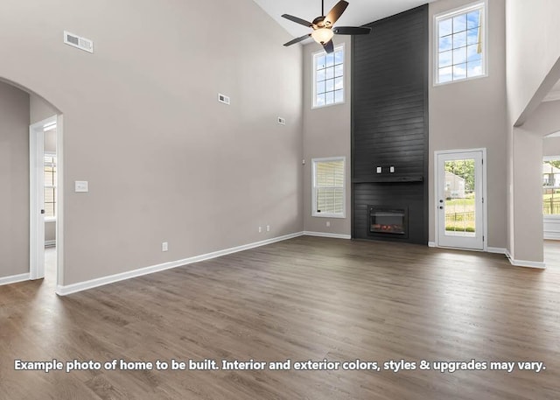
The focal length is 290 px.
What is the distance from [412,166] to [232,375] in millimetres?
6185

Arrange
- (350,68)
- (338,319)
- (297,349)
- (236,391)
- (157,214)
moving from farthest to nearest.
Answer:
(350,68) > (157,214) > (338,319) > (297,349) > (236,391)

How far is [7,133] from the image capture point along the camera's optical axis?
3920mm

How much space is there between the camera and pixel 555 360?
2092 mm

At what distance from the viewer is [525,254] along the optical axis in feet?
15.4

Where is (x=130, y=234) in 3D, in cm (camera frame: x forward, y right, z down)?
(419, -215, 49)

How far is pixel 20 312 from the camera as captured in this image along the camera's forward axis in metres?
2.96

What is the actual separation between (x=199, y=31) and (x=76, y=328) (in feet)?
16.1

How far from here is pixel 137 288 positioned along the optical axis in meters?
3.73

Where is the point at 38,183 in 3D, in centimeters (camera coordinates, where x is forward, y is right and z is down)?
(413, -344, -24)

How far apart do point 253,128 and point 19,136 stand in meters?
3.96

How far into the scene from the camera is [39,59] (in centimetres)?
328

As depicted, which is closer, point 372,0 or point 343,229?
point 372,0

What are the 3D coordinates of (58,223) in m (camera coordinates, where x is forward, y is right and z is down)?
(3.52, -2.69, 0.29)

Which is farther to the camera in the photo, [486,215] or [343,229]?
[343,229]

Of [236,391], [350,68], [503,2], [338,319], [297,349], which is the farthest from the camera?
[350,68]

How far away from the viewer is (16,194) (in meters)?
4.00

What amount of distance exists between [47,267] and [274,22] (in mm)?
6953

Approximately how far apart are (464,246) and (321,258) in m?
3.20

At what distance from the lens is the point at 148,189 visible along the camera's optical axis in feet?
14.4

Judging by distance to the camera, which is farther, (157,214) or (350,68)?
(350,68)

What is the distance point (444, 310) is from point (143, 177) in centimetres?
422

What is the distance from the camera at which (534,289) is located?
360 centimetres
